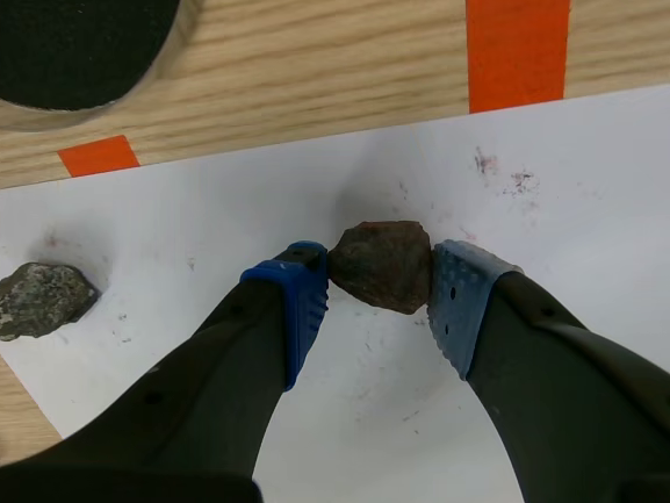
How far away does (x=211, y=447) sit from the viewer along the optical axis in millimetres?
80

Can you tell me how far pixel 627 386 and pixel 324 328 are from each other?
8.2 centimetres

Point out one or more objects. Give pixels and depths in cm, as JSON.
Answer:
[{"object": "brown rock", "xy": [383, 256], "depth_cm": 12.7}, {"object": "grey rock", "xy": [33, 300], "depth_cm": 12.2}]

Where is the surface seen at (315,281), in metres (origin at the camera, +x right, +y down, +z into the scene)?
(-0.005, 0.008, 0.127)

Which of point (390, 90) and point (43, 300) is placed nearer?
point (390, 90)

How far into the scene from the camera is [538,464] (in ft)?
0.307

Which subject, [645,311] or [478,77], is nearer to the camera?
[478,77]

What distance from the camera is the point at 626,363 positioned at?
77 millimetres

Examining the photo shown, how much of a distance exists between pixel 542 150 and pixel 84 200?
0.117m

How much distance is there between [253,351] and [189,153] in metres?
0.052

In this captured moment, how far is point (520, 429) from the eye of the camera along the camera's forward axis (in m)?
0.100

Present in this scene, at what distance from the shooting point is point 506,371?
0.339ft

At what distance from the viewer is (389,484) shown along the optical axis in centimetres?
17.1

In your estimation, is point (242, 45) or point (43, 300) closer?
point (242, 45)

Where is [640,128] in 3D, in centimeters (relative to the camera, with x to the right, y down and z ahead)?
(6.8, -2.7, 10.0)

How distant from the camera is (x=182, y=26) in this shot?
0.328 feet

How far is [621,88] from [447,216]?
0.150ft

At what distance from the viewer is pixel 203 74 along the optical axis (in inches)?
4.11
